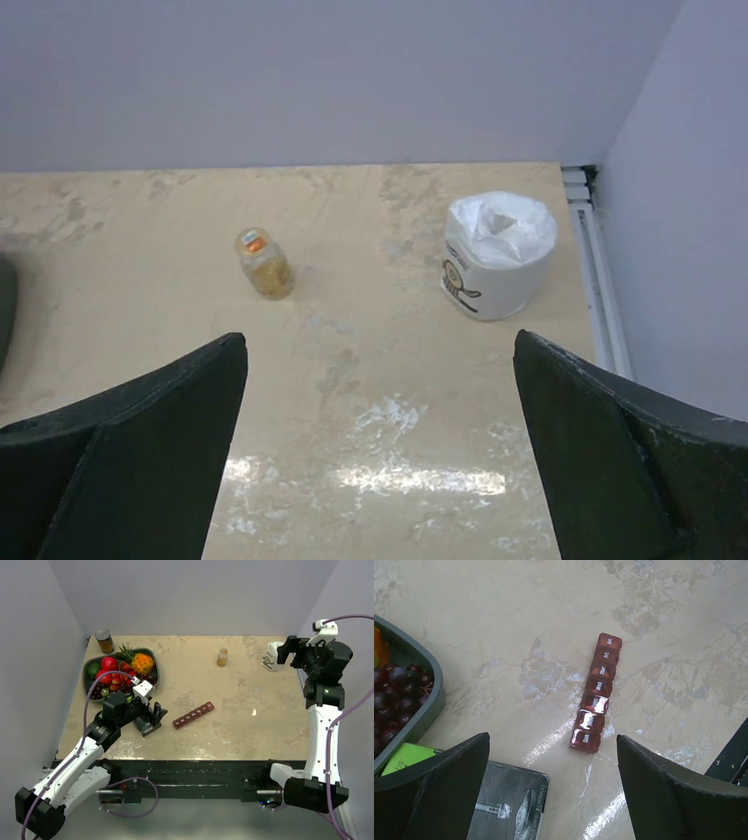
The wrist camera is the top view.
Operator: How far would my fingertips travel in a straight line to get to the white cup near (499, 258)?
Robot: 31.6 centimeters
